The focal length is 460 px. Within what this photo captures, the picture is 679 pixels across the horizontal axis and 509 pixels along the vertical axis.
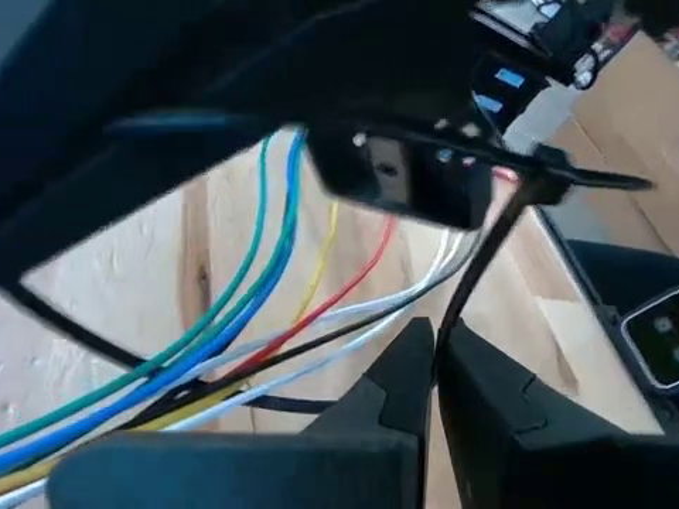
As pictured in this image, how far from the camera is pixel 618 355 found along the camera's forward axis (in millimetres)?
255

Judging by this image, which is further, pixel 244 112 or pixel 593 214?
pixel 593 214

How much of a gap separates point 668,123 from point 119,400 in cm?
256.3

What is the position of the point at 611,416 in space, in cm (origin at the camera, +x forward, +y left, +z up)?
(21.9, -13.9, -8.3)

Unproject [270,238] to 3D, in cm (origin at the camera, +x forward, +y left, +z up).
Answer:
(19.1, 2.7, 0.7)

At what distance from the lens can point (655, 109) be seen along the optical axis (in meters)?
2.081

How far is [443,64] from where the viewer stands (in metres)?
0.089

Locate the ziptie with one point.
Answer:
[476, 269]

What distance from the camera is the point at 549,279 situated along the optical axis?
0.897 feet

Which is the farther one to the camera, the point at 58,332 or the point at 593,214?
the point at 593,214

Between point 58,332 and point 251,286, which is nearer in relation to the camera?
point 58,332

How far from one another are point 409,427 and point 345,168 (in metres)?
0.103

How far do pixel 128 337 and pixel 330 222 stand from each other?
10.1 centimetres

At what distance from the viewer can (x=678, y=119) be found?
1.969 meters

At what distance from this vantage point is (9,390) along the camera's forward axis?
120 mm

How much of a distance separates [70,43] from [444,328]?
0.079 metres

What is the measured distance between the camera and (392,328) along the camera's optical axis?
19.0cm

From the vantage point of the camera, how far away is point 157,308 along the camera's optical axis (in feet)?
0.494

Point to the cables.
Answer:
(249, 304)
